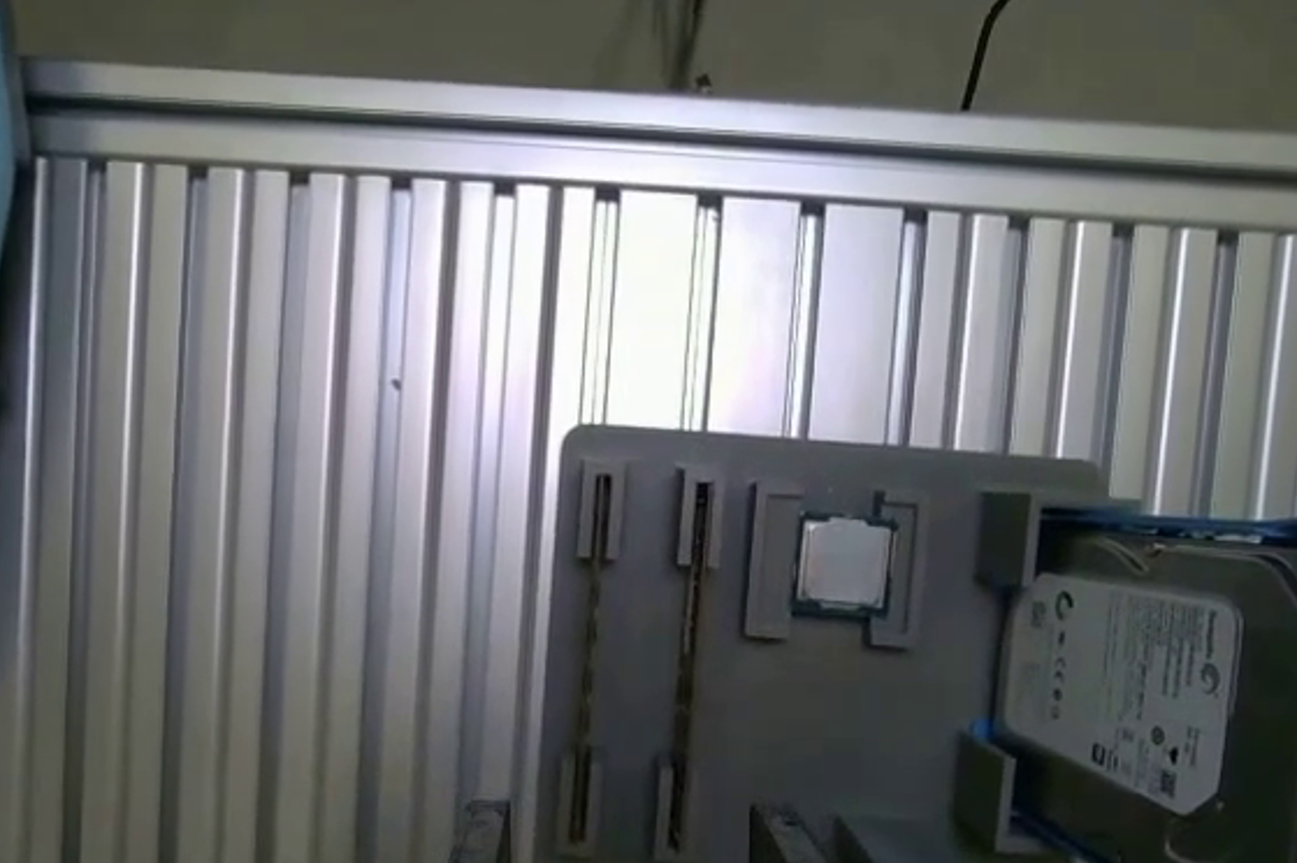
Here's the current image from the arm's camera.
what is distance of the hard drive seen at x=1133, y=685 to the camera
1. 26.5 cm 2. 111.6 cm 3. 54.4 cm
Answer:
1.
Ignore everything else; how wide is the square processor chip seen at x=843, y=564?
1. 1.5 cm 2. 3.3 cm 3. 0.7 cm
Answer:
2.
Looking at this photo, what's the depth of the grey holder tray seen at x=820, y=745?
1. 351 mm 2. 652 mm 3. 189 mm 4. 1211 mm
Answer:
1.
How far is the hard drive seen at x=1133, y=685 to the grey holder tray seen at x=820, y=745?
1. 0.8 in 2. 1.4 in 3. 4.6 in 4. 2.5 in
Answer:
3.
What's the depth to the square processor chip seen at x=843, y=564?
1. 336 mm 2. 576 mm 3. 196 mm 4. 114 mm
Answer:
1.
